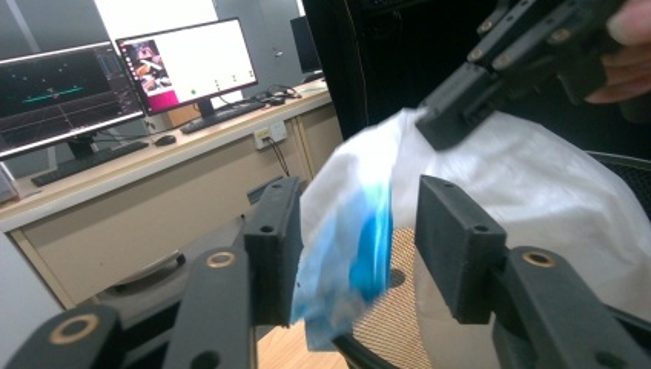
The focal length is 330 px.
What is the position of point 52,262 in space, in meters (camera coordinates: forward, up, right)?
(1.162, -0.273, -0.962)

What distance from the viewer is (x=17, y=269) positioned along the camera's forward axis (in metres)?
1.079

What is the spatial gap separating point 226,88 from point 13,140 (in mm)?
926

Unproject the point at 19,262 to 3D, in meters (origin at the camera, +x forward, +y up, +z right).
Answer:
(1.078, -0.253, -1.001)

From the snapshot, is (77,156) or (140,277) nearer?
(77,156)

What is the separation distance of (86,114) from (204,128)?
1.615 feet

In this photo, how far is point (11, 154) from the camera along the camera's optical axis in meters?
1.326

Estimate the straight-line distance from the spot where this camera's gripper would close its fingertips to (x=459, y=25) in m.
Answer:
1.367

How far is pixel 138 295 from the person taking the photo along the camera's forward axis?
173.2cm

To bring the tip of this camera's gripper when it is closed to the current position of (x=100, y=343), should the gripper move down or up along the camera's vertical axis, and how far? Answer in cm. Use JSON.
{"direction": "down", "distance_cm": 1.7}

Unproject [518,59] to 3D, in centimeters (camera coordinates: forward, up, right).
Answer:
(15.6, 5.9, 9.0)

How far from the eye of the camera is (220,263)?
7.2 centimetres

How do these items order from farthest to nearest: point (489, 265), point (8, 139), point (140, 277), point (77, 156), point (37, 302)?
point (140, 277), point (77, 156), point (8, 139), point (37, 302), point (489, 265)

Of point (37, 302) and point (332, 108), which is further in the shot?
point (332, 108)

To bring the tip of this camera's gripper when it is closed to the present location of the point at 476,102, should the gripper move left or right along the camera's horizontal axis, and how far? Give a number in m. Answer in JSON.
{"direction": "right", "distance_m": 0.066}

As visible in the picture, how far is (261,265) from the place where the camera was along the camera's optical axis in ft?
0.260

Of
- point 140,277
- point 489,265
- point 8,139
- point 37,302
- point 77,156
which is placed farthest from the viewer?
point 140,277

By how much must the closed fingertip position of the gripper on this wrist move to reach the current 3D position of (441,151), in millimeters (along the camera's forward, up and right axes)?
(68, 25, 53)

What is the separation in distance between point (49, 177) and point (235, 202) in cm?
72.1

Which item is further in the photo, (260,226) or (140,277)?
(140,277)

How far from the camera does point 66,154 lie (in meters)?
1.752

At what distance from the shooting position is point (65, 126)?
4.638 ft

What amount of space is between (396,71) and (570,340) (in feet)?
5.161

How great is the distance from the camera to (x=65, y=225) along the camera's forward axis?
3.823ft

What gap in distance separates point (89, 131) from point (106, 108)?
0.125m

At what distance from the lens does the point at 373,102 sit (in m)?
1.516

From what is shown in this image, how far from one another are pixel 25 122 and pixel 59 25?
3.591ft
